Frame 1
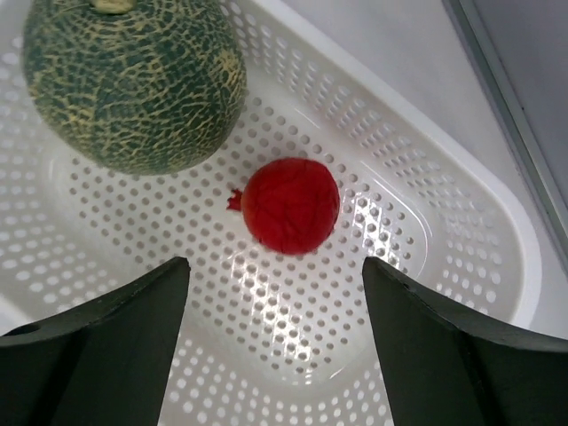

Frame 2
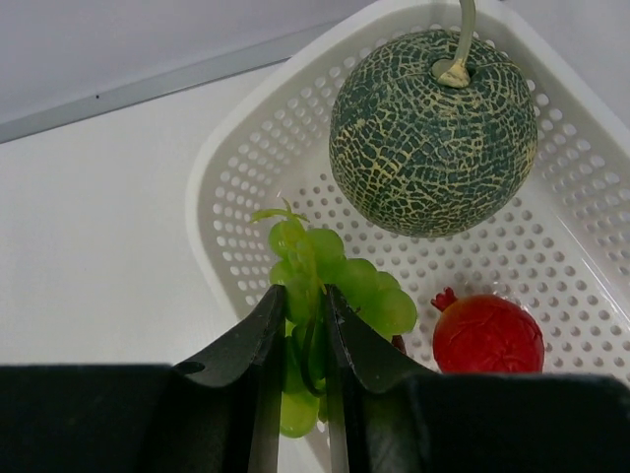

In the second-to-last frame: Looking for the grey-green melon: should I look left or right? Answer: Left
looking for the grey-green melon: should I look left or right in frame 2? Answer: Right
